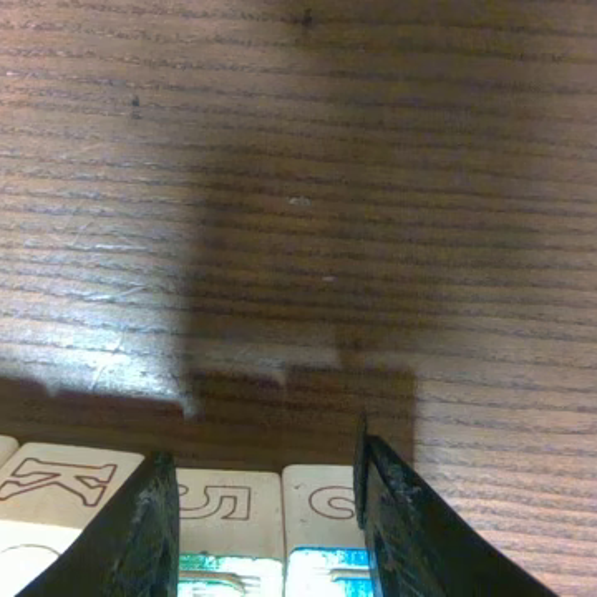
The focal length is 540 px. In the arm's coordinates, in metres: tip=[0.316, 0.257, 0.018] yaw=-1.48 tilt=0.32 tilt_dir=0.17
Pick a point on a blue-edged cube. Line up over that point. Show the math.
Blue-edged cube: pixel (320, 518)
Going straight down, the gripper lands at: (256, 437)
Offset right in the image ~ 0.012 m
Offset up in the image ~ -0.007 m
Image right, in the arm's axes = (cos(yaw), sin(yaw)) = (cos(-1.48), sin(-1.48)) = (0.091, -0.996)
Image up, in the arm's axes = (-sin(yaw), cos(yaw)) = (0.996, 0.091)
Move = offset right * image right + offset up * image up = 0.012 * (0.091, -0.996) + (-0.007) * (0.996, 0.091) = (-0.006, -0.013) m
Target = tip + move = (0.316, 0.257) + (-0.006, -0.013) = (0.310, 0.244) m
Distance to move = sqrt((-0.006)**2 + (-0.013)**2) = 0.014 m
Lined up already (within 0.02 m)? 0.014 < 0.02, so yes
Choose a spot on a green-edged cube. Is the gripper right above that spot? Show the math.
Green-edged cube: pixel (231, 523)
Going straight down, the gripper lands at: (256, 437)
Offset right in the image ~ -0.005 m
Offset up in the image ~ -0.009 m
Image right, in the arm's axes = (cos(yaw), sin(yaw)) = (cos(-1.48), sin(-1.48)) = (0.091, -0.996)
Image up, in the arm's axes = (-sin(yaw), cos(yaw)) = (0.996, 0.091)
Move = offset right * image right + offset up * image up = -0.005 * (0.091, -0.996) + (-0.009) * (0.996, 0.091) = (-0.009, 0.004) m
Target = tip + move = (0.316, 0.257) + (-0.009, 0.004) = (0.307, 0.261) m
Distance to move = sqrt((-0.009)**2 + 0.004**2) = 0.010 m
Lined up (within 0.02 m)? 0.010 < 0.02, so yes
